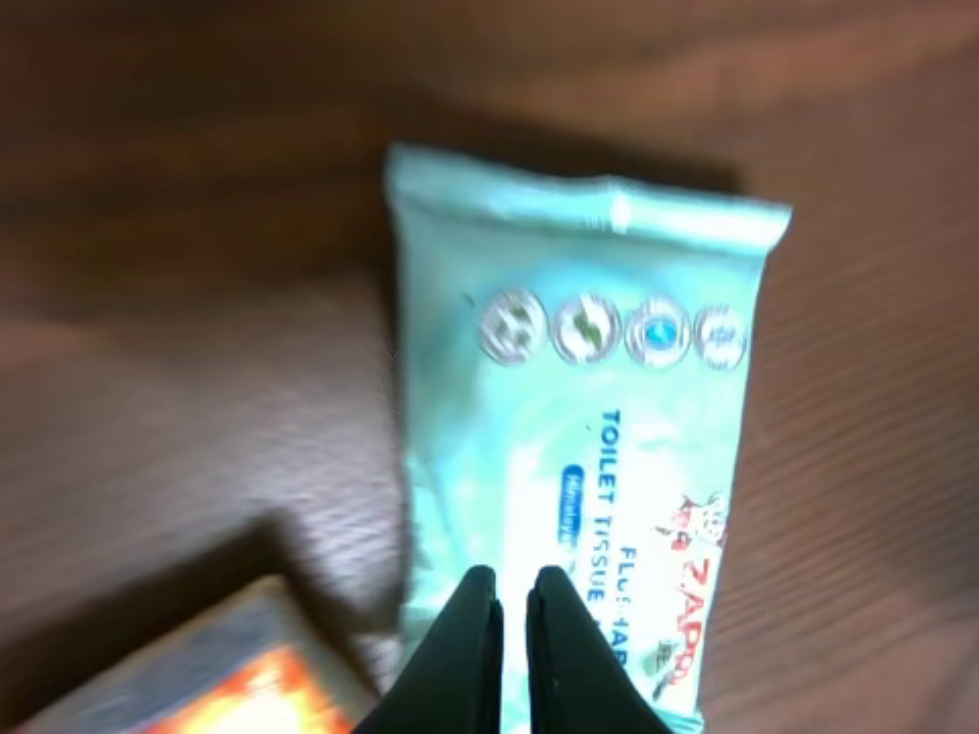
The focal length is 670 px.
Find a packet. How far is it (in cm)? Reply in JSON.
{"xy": [578, 278], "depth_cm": 12.6}
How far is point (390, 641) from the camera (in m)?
0.159
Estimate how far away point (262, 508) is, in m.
0.143
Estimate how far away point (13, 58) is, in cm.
11.4
